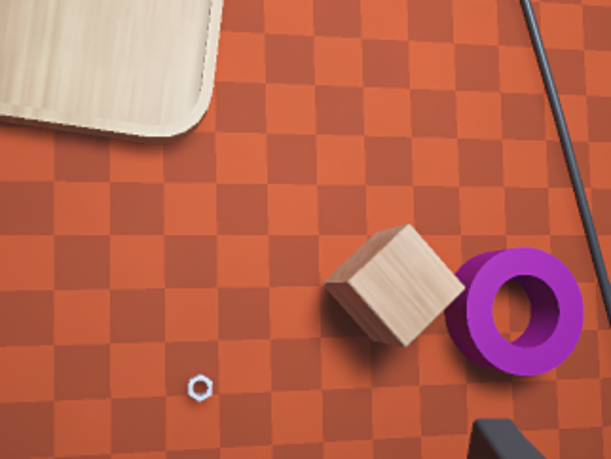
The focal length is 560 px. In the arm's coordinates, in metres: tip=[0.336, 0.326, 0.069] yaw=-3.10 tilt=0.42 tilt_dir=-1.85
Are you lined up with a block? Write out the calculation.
Block: at (393, 285)
Going straight down, the gripper lands at: (187, 359)
Error right in the image ≈ 0.078 m
Error up in the image ≈ 0.032 m
Image right, in the arm's axes = (cos(yaw), sin(yaw)) = (cos(-3.10), sin(-3.10)) = (-0.999, -0.042)
Image up, in the arm's axes = (-sin(yaw), cos(yaw)) = (0.042, -0.999)
Move = error right × image right + error up × image up = 0.078 × (-0.999, -0.042) + 0.032 × (0.042, -0.999) = (-0.077, -0.035) m
Target = tip + move = (0.336, 0.326) + (-0.077, -0.035) = (0.259, 0.291) m
Distance to move = √((-0.077)² + (-0.035)²) = 0.085 m
Lined up (within 0.02 m)? 0.085 ≥ 0.02, so no
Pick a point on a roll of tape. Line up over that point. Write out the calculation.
Roll of tape: at (545, 317)
Going straight down, the gripper lands at: (187, 359)
Error right in the image ≈ 0.162 m
Error up in the image ≈ 0.017 m
Image right, in the arm's axes = (cos(yaw), sin(yaw)) = (cos(-3.10), sin(-3.10)) = (-0.999, -0.042)
Image up, in the arm's axes = (-sin(yaw), cos(yaw)) = (0.042, -0.999)
Move = error right × image right + error up × image up = 0.162 × (-0.999, -0.042) + 0.017 × (0.042, -0.999) = (-0.161, -0.024) m
Target = tip + move = (0.336, 0.326) + (-0.161, -0.024) = (0.175, 0.302) m
Distance to move = √((-0.161)² + (-0.024)²) = 0.163 m
Lined up to begin with (within 0.02 m)? 0.163 ≥ 0.02, so no
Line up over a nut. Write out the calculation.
Nut: at (202, 395)
Going straight down, the gripper lands at: (187, 359)
Error right in the image ≈ 0.005 m
Error up in the image ≈ -0.015 m
Image right, in the arm's axes = (cos(yaw), sin(yaw)) = (cos(-3.10), sin(-3.10)) = (-0.999, -0.042)
Image up, in the arm's axes = (-sin(yaw), cos(yaw)) = (0.042, -0.999)
Move = error right × image right + error up × image up = 0.005 × (-0.999, -0.042) + (-0.015) × (0.042, -0.999) = (-0.006, 0.015) m
Target = tip + move = (0.336, 0.326) + (-0.006, 0.015) = (0.330, 0.341) m
Distance to move = √((-0.006)² + 0.015²) = 0.016 m
Lined up to begin with (within 0.02 m)? 0.016 < 0.02, so yes
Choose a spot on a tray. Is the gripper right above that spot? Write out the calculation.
Tray: at (88, 14)
Going straight down, the gripper lands at: (187, 359)
Error right in the image ≈ -0.044 m
Error up in the image ≈ 0.148 m
Image right, in the arm's axes = (cos(yaw), sin(yaw)) = (cos(-3.10), sin(-3.10)) = (-0.999, -0.042)
Image up, in the arm's axes = (-sin(yaw), cos(yaw)) = (0.042, -0.999)
Move = error right × image right + error up × image up = -0.044 × (-0.999, -0.042) + 0.148 × (0.042, -0.999) = (0.050, -0.146) m
Target = tip + move = (0.336, 0.326) + (0.050, -0.146) = (0.386, 0.180) m
Distance to move = √(0.050² + (-0.146)²) = 0.154 m
Lined up (within 0.02 m)? 0.154 ≥ 0.02, so no
